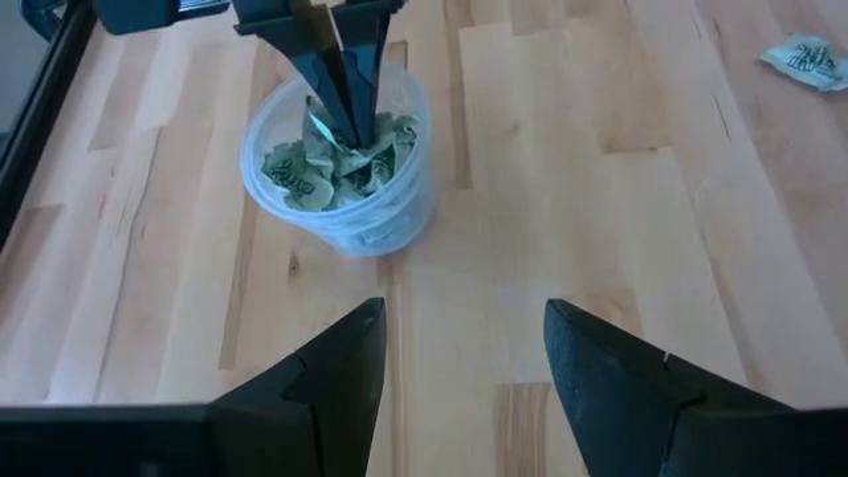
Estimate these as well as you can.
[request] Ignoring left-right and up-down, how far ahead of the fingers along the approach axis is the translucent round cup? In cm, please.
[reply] 12.3 cm
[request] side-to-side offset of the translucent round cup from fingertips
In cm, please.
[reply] 4.2 cm left
